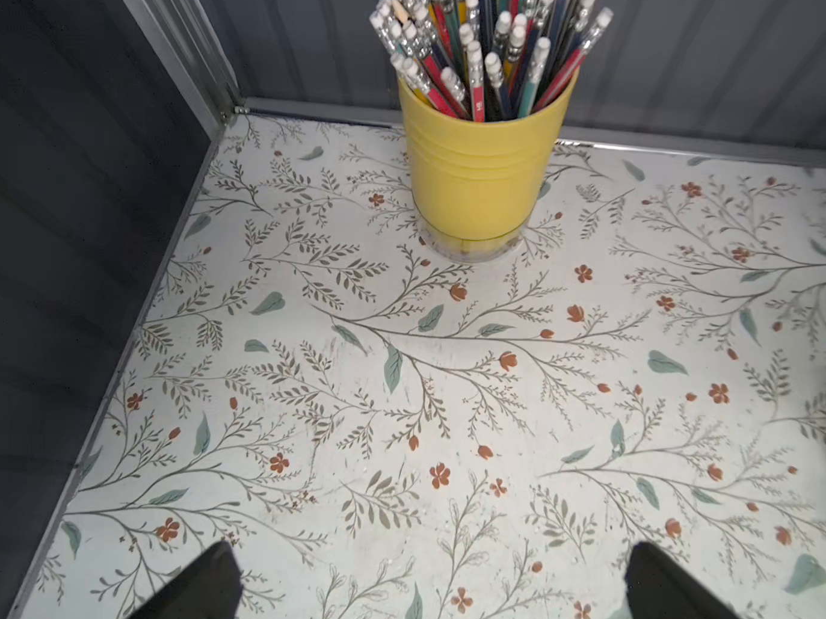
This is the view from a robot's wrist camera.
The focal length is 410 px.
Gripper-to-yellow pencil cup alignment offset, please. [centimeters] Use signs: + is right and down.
[+2.9, -6.1]
